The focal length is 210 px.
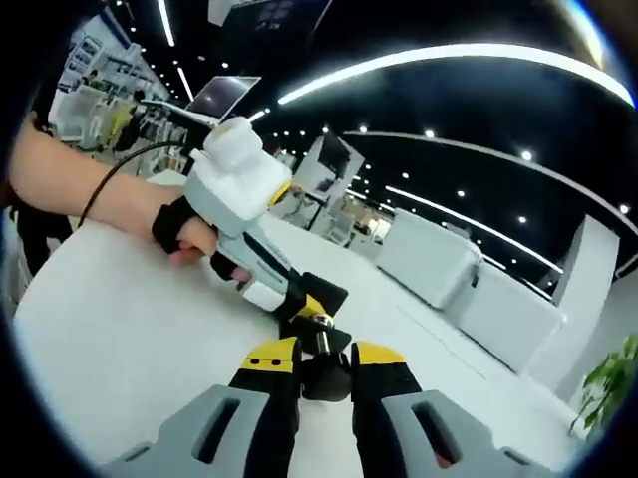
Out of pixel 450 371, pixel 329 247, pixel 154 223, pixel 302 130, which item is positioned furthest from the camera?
pixel 302 130

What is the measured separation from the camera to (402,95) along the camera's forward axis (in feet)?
7.85

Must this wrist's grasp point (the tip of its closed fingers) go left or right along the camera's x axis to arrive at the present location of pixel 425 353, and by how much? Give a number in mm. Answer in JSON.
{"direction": "right", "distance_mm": 148}

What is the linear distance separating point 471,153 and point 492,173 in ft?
1.80

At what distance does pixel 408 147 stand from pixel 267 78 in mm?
3067

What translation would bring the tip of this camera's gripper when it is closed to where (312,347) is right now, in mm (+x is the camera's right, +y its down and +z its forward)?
(-23, 27, 18)

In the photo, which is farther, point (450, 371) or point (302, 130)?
point (302, 130)

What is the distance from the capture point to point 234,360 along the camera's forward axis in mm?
108

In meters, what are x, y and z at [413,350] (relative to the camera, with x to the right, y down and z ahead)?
(0.131, 0.171, 0.273)

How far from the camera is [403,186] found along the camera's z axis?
4633mm

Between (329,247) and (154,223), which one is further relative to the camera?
(329,247)

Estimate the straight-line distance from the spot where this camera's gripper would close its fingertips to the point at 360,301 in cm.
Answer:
25.9

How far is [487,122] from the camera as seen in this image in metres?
1.83

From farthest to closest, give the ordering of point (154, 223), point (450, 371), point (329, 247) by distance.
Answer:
point (329, 247), point (450, 371), point (154, 223)

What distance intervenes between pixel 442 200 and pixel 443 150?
1.46 m

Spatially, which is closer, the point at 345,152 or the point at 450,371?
the point at 450,371

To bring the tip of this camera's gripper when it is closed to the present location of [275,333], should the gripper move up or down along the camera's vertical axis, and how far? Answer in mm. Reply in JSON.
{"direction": "down", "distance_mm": 23}

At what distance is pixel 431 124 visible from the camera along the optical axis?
2.64 meters

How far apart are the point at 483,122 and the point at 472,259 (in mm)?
2559

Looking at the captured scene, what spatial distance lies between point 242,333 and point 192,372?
5.9 centimetres

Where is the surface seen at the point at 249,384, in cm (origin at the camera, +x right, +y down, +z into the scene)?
(-2.9, 5.5, 6.1)

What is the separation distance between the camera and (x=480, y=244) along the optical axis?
400.9 centimetres

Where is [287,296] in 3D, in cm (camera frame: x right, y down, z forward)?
(-3.3, 4.7, 16.6)

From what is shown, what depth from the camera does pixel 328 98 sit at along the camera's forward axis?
327.8 centimetres

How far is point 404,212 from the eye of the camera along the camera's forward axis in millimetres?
877

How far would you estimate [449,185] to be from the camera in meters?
3.88

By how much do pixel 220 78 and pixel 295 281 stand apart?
3.057 feet
